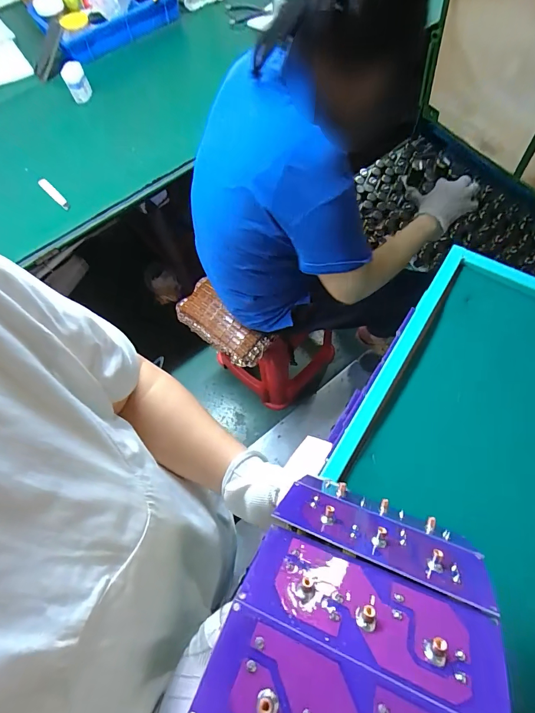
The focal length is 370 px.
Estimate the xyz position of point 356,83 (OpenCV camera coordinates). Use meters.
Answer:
(0.169, -0.517, 0.691)

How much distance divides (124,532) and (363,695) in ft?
0.48

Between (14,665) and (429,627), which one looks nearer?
(14,665)

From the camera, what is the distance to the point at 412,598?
211 millimetres

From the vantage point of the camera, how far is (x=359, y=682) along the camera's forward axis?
178mm

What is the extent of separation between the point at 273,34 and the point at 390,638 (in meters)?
0.90

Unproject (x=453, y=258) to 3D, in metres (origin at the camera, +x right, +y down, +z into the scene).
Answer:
(0.269, -0.141, 0.526)

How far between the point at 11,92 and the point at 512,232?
5.702 feet

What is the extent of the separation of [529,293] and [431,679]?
0.49 m

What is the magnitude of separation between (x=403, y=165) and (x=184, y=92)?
2.808 ft

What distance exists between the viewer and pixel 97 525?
0.20 metres

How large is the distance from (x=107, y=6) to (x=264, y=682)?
5.963 feet

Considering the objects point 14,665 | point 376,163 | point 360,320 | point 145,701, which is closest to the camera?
point 14,665

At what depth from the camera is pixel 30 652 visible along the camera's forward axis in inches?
6.47

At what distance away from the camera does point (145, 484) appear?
0.783 ft

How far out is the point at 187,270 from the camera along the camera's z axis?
1.42m

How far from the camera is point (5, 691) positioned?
157 mm

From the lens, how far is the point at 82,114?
3.873ft

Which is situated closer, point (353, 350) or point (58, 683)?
point (58, 683)

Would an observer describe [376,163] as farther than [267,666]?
Yes

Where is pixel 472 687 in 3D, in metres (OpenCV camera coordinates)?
(0.099, 0.160, 0.177)

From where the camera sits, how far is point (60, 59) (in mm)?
1185

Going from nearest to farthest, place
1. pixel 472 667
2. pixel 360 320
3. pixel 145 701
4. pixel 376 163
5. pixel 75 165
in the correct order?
1. pixel 472 667
2. pixel 145 701
3. pixel 360 320
4. pixel 75 165
5. pixel 376 163
